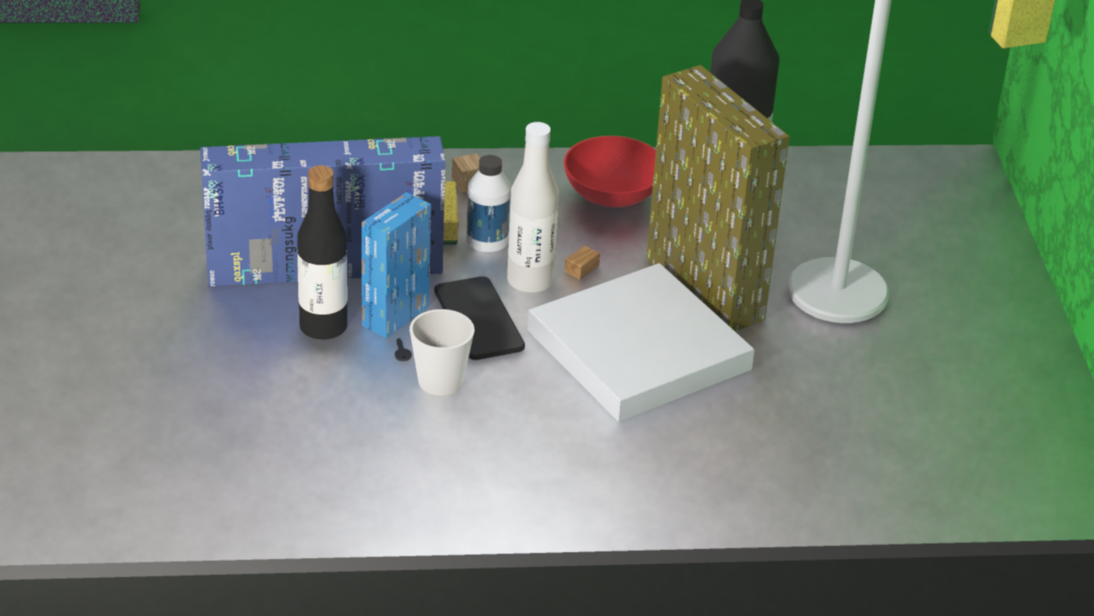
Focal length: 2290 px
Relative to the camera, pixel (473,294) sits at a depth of 2.9 metres.
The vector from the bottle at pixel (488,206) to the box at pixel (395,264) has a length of 0.2 metres.
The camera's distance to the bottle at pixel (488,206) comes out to 3.0 metres.
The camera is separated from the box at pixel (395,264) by 2.8 metres.
